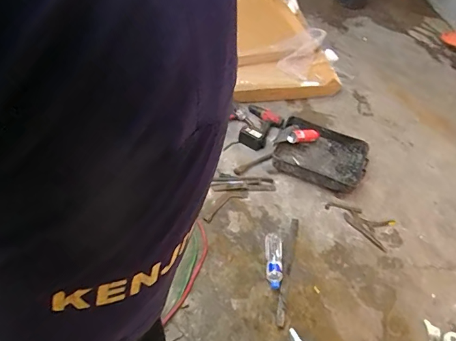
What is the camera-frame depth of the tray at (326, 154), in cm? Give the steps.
Opposite edges: (277, 144), (364, 175)
Real size across the line of sight ≈ 40.8 cm
Size in the image = sqrt((364 - 277)^2 + (175 - 144)^2) = 92 px
Focal length ≈ 410 px
Distance from the camera = focal length * real size / size in the image = 410 * 40.8 / 92 = 181.8 cm
